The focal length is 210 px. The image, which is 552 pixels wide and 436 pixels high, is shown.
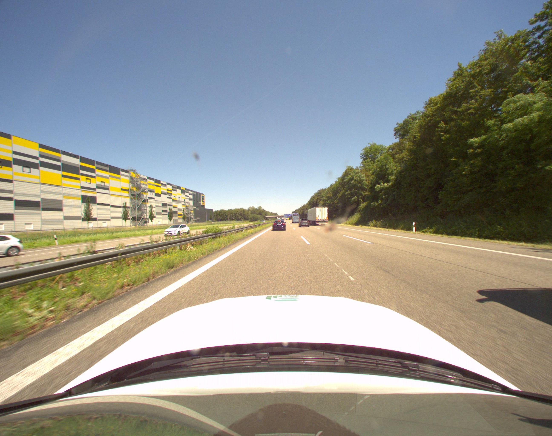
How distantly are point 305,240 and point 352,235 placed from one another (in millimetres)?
6193

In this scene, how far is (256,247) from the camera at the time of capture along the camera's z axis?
11340mm

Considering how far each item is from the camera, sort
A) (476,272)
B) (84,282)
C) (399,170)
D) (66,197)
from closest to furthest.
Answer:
(84,282), (476,272), (399,170), (66,197)

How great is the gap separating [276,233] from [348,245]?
12.3 metres

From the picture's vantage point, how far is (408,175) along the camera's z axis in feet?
89.3

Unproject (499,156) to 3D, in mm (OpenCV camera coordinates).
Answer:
(17602, -4761, 16513)

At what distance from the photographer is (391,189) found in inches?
1281

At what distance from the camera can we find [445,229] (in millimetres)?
18562

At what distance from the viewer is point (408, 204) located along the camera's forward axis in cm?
2853

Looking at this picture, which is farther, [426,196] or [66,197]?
[66,197]

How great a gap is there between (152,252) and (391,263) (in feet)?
28.0

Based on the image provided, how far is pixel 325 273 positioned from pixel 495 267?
5.06 m

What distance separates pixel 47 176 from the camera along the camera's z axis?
68.0 metres

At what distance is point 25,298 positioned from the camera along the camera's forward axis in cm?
364

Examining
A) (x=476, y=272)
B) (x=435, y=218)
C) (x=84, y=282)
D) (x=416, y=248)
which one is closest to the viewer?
(x=84, y=282)

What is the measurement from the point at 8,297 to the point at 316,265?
22.8 ft

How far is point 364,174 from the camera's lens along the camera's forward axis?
154ft

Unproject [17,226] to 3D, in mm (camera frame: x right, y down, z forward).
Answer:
(-76038, 2900, 59777)

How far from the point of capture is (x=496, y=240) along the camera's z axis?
483 inches

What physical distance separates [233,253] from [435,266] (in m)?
7.68

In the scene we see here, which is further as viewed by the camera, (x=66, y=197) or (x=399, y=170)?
(x=66, y=197)

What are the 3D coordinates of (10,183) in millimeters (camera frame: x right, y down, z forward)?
(-76374, -9321, 58581)

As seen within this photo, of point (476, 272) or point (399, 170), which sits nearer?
point (476, 272)
